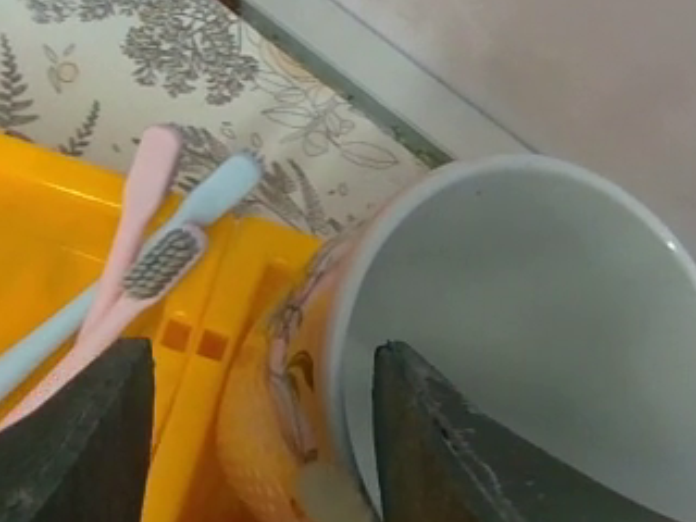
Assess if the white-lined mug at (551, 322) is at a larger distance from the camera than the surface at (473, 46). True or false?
false
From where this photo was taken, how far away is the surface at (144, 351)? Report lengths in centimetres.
It's 13.4 centimetres away.
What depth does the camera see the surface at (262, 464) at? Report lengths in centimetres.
Estimated at 18.1 centimetres.
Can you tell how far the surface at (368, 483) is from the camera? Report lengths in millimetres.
That's 144 millimetres.
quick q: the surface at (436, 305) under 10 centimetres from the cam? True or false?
false
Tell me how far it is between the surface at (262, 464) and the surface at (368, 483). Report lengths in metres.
Roughly 0.043 metres.
